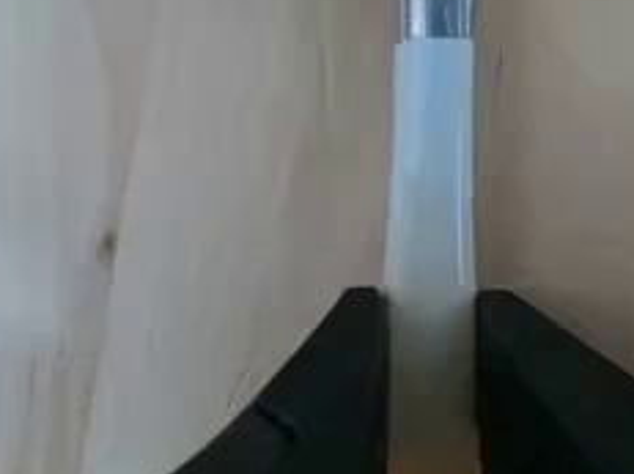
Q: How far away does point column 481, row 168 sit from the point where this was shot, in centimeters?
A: Estimated at 8.0 centimeters.
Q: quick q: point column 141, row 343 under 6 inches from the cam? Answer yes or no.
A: yes
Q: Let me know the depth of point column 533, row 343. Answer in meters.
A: Close to 0.072 meters.
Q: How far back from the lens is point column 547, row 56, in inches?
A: 3.0 inches from the camera.
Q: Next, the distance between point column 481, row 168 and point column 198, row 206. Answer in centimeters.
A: Close to 2.9 centimeters.
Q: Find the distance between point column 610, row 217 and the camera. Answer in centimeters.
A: Looks like 7.6 centimeters.
